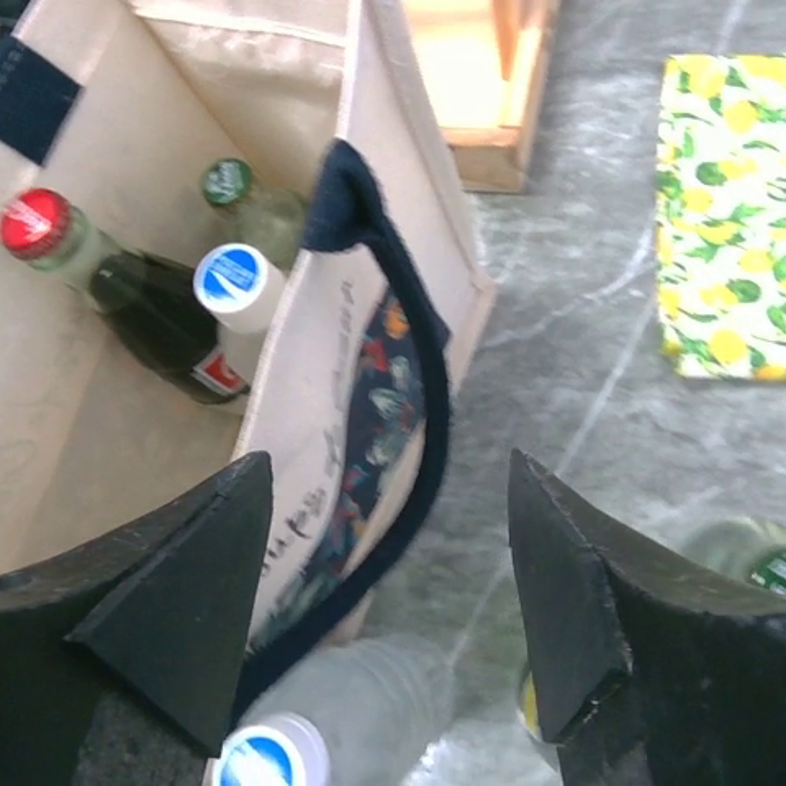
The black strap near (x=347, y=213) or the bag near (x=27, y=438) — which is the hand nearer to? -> The black strap
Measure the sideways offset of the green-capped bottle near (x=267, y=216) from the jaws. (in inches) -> Left: 2.7 inches
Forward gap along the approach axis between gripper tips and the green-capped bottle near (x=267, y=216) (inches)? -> 7.8 inches
